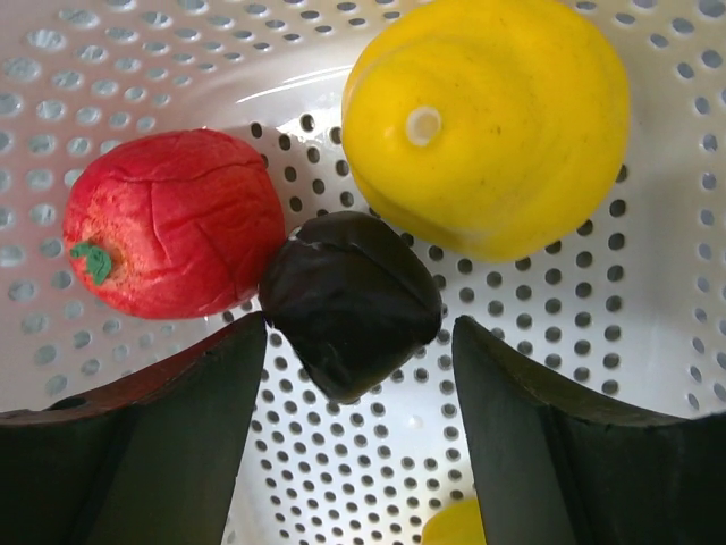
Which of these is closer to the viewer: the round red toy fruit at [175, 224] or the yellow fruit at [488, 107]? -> the yellow fruit
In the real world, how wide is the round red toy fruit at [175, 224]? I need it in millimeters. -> 63 mm
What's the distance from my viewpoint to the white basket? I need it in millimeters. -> 163 mm
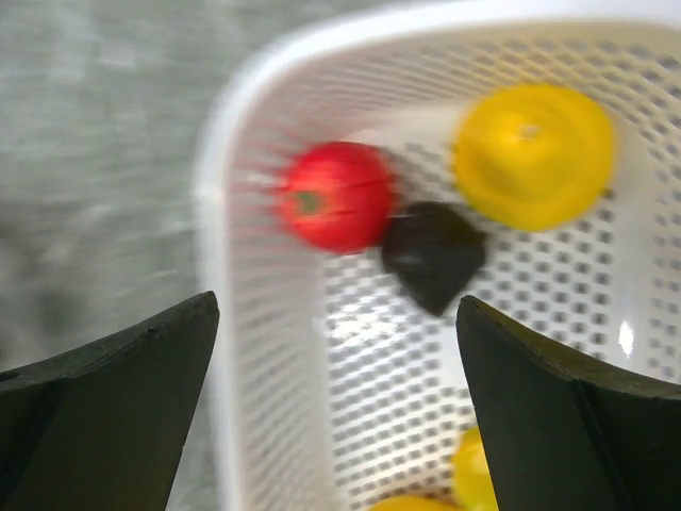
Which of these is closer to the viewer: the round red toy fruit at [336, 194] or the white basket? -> the round red toy fruit
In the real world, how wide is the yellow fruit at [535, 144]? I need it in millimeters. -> 71 mm
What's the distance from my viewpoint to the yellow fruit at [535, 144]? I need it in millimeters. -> 161 mm
